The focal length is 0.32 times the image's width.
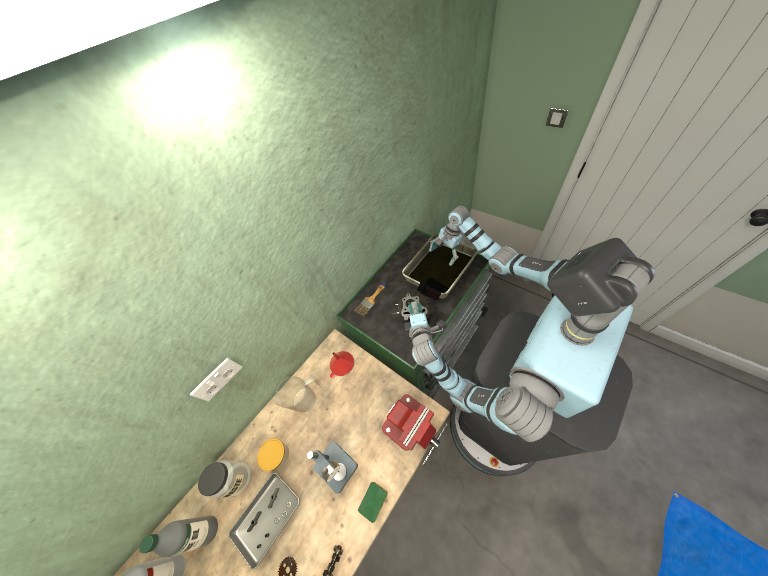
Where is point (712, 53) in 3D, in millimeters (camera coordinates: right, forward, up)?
(1189, 982, 849)

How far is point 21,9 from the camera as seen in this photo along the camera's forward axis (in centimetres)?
34.0

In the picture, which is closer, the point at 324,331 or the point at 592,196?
the point at 324,331

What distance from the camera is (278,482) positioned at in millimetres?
1010

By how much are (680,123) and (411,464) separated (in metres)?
1.777

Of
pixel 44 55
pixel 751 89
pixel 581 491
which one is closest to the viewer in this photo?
pixel 44 55

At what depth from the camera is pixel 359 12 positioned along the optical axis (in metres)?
0.752

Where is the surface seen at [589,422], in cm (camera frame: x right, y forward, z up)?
(54.8, 72.4, -35.9)

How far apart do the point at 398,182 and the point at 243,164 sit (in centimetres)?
71.9

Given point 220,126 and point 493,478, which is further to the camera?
point 493,478

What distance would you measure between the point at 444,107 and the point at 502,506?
2.148m

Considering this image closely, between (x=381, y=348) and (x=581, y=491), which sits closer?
(x=381, y=348)

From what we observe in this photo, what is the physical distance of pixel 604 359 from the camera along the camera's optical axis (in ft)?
1.902

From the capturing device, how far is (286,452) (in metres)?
1.042

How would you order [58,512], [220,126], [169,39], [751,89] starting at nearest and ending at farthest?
[169,39], [220,126], [58,512], [751,89]

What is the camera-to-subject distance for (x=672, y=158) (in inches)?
48.96

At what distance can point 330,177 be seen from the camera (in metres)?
0.923

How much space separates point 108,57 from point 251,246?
1.456ft

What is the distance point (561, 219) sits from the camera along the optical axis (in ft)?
5.833

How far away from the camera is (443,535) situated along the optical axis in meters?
1.519

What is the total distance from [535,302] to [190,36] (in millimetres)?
2427

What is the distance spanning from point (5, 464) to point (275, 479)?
686 mm

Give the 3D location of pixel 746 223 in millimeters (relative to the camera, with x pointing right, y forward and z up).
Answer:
(1665, 1245, 296)
